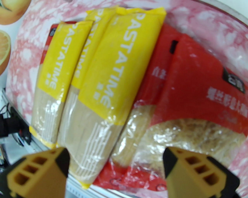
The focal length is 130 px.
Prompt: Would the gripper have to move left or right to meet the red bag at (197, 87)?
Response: Right.

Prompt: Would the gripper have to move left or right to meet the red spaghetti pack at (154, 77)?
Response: Right.

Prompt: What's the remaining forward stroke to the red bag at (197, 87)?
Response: 5.0 centimetres.

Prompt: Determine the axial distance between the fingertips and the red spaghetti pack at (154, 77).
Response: 8.2 centimetres.

